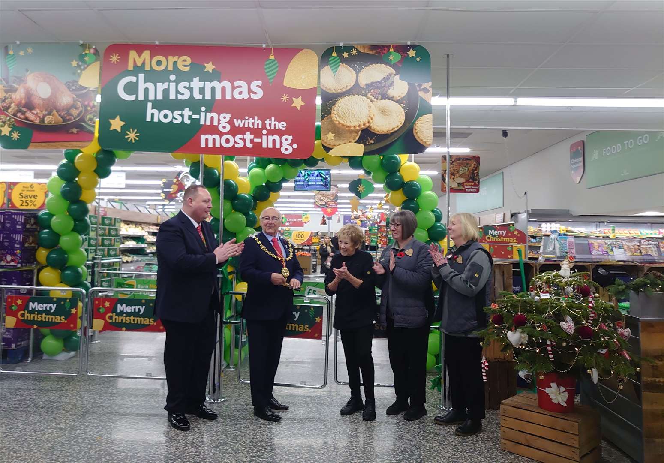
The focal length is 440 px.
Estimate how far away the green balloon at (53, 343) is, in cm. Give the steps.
Opposite edges: (40, 345), (63, 345)
Actual size: about 27.0 cm
Size in the image = 63 - 40 = 23 px
Depth = focal length * actual size / size in the image = 440 * 27.0 / 23 = 516.5 cm
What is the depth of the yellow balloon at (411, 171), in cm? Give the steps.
Opposite edges: (399, 171), (420, 171)
Actual size: about 24.3 cm
Size in the image = 420 - 399 = 21 px
Depth = focal length * actual size / size in the image = 440 * 24.3 / 21 = 509.1 cm
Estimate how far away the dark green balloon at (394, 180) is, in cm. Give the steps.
Opposite edges: (384, 181), (404, 181)
Actual size: about 22.3 cm
Size in the image = 404 - 384 = 20 px
Depth = focal length * actual size / size in the image = 440 * 22.3 / 20 = 490.6 cm
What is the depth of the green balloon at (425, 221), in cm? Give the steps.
Opposite edges: (425, 210), (425, 229)
Actual size: about 22.0 cm
Size in the image = 229 - 210 = 19 px
Depth = focal length * actual size / size in the image = 440 * 22.0 / 19 = 509.5 cm
